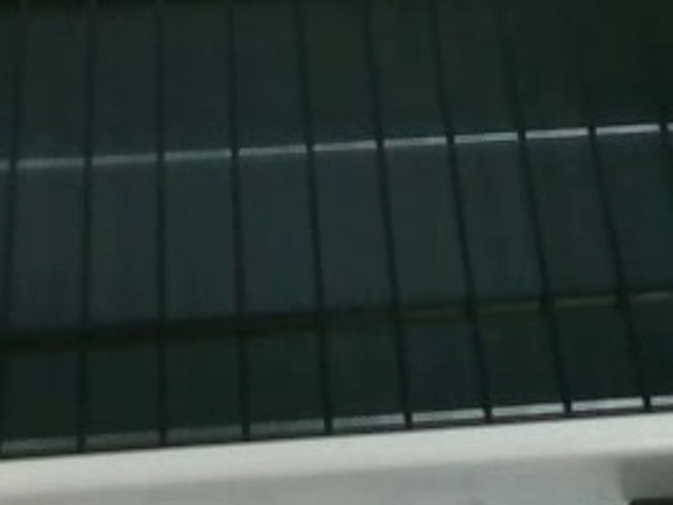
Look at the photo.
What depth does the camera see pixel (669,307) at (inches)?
About 17 inches from the camera.

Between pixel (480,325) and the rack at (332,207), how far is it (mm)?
roughly 60 millimeters

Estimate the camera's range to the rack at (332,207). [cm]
47 centimeters, roughly.

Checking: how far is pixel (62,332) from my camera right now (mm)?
Its depth is about 445 millimeters.

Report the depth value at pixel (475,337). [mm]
Roughly 441 millimeters.

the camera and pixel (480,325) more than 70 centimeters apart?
No.

